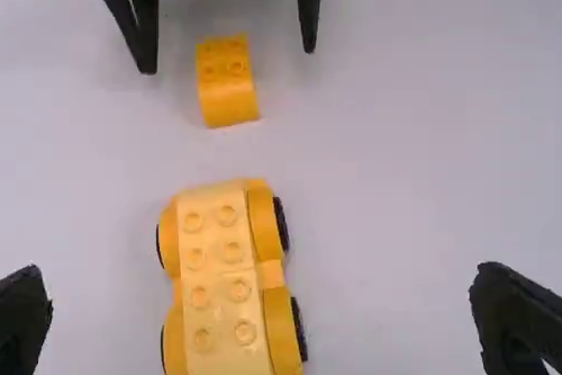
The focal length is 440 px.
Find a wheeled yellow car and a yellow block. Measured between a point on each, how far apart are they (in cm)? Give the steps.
Wheeled yellow car: pixel (233, 333), depth ≈ 17.2 cm
Yellow block: pixel (225, 85), depth ≈ 24.9 cm
Gap in the image plane ≈ 10.6 cm
Depth gap = 24.9 − 17.2 = 7.7 cm
Straight-line distance = √(gap in the image plane² + depth gap²) = √(10.6² + 7.7²) = 13.1 cm
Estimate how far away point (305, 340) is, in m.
0.199
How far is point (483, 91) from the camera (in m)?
0.250
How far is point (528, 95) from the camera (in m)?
0.245
